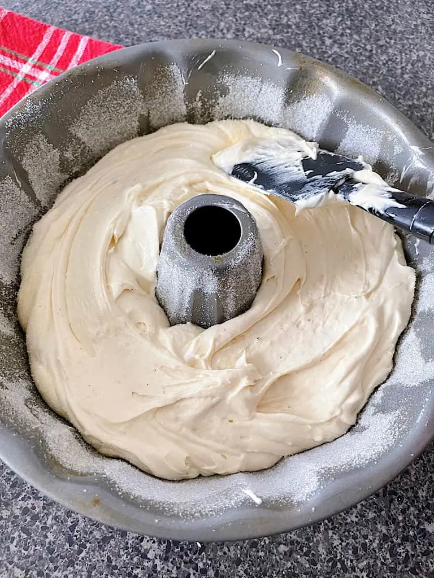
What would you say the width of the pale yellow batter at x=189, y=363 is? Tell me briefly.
About 210mm across.

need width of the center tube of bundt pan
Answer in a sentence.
I'd estimate 72mm.

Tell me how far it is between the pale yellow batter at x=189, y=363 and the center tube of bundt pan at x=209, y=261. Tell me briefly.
Roughly 57mm in a straight line.

